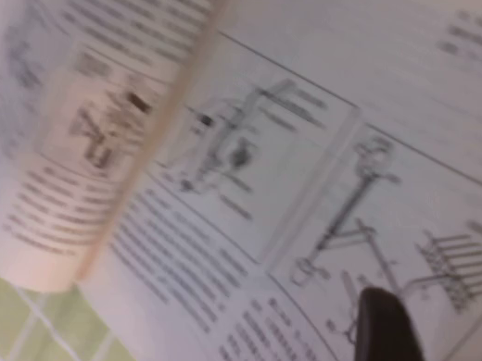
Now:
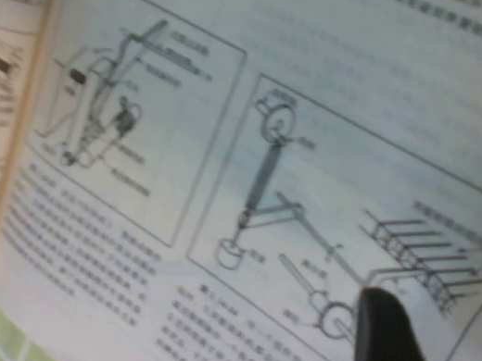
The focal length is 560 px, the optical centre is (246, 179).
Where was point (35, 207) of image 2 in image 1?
[147, 226]
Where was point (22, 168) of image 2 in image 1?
[138, 192]
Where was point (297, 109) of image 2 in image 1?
[391, 152]
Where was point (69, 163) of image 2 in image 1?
[185, 190]
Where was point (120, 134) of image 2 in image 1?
[234, 168]
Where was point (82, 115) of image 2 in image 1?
[202, 150]
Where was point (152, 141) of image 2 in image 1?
[260, 173]
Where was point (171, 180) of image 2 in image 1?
[274, 207]
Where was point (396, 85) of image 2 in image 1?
out of view
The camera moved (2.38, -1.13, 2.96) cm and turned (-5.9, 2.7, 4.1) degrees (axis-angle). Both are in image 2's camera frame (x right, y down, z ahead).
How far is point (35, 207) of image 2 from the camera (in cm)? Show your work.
In image 1: (147, 226)
Lens distortion: small
With the camera's turn undone = (147, 226) rotated by (5.9, -2.7, -4.1) degrees = (122, 176)
Shift in x = 122 - 35 = 87 px
Pixels from centre = 122 - 246 = -124 px
Depth = (focal length * move right - pixels from centre * move ahead) / shift = (560 * 2.38 - (-124) * 2.96) / 87 = (1332.8 - (-367.04)) / 87 = 1699.84 / 87 = 19.5 cm
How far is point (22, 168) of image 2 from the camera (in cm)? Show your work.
In image 1: (138, 192)
Lens distortion: small
With the camera's turn undone = (138, 192) rotated by (5.9, -2.7, -4.1) degrees = (109, 143)
Shift in x = 109 - 22 = 87 px
Pixels from centre = 109 - 246 = -137 px
Depth = (focal length * move right - pixels from centre * move ahead) / shift = (560 * 2.38 - (-137) * 2.96) / 87 = (1332.8 - (-405.52)) / 87 = 1738.32 / 87 = 20.0 cm
